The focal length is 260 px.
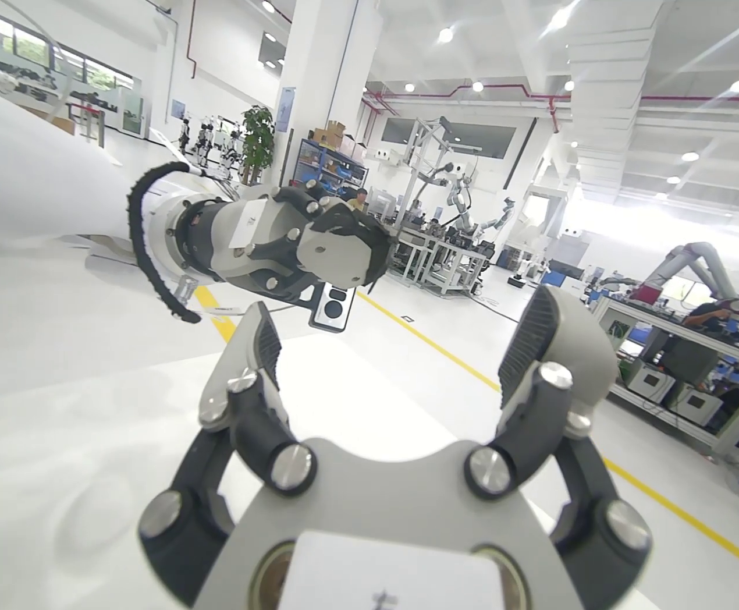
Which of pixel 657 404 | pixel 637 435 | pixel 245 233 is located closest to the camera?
pixel 245 233

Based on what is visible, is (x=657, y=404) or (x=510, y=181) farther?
(x=510, y=181)

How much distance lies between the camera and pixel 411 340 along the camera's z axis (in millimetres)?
2310

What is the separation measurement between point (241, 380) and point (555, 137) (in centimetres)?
783.0

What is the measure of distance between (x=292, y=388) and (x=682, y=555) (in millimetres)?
1951

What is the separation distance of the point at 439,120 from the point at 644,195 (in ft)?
17.840

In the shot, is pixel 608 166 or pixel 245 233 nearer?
pixel 245 233

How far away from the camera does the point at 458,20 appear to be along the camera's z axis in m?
4.182

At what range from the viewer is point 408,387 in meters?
1.691

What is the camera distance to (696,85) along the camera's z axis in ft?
10.622

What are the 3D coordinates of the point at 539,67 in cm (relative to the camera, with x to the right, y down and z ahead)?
(303.1, -422.3, 401.6)

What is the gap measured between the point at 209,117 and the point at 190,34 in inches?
58.34

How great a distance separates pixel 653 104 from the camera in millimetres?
3656

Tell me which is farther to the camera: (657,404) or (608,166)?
(608,166)

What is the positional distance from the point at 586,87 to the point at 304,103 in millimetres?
4682

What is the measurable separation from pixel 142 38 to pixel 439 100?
20.470ft

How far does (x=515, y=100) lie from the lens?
16.489ft

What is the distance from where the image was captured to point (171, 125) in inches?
231.29

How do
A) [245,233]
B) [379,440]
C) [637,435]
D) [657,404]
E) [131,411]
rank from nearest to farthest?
[245,233] → [131,411] → [379,440] → [637,435] → [657,404]

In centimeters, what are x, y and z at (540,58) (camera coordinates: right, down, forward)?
(292.3, -421.8, 384.6)

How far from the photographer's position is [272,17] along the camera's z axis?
5.484 meters

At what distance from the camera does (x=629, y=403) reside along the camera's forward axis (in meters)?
2.429

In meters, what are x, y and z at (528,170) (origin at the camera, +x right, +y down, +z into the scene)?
(3.721, -3.148, 5.460)
